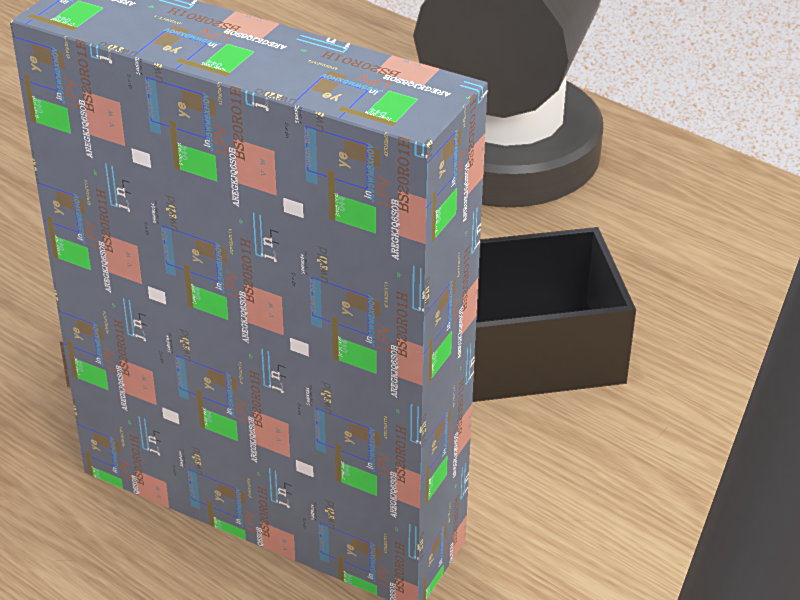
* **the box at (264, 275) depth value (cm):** 74.4
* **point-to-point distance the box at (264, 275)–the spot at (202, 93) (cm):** 9.4
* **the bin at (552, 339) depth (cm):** 94.0
